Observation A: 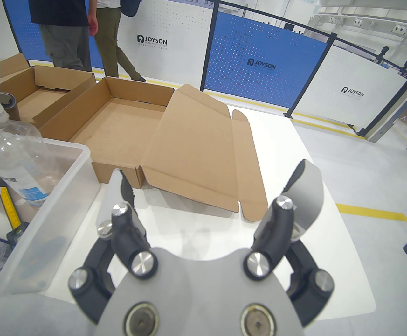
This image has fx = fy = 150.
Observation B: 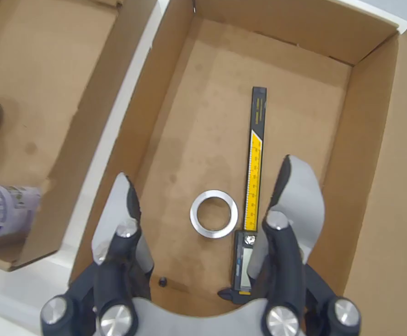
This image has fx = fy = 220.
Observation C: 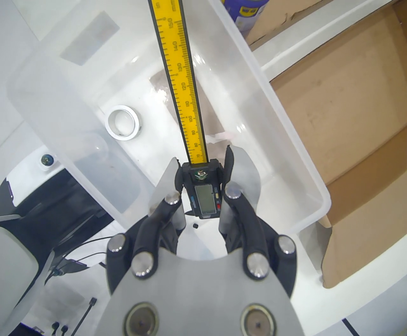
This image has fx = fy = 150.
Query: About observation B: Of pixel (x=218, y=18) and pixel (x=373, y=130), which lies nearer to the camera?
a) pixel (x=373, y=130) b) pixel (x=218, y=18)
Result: a
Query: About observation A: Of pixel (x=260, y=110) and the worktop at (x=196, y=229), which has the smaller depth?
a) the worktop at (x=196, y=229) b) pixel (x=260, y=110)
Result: a
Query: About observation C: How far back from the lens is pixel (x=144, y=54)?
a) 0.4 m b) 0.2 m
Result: b
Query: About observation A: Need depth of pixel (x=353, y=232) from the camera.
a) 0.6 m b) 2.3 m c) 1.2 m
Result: c
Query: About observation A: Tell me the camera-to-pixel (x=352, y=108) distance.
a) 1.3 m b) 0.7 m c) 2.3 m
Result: c
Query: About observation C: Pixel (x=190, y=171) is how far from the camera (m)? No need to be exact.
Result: 0.1 m.
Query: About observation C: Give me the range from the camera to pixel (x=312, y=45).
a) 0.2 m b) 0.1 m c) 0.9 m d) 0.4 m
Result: a
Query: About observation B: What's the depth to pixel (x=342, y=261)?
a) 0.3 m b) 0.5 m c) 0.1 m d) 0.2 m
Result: d
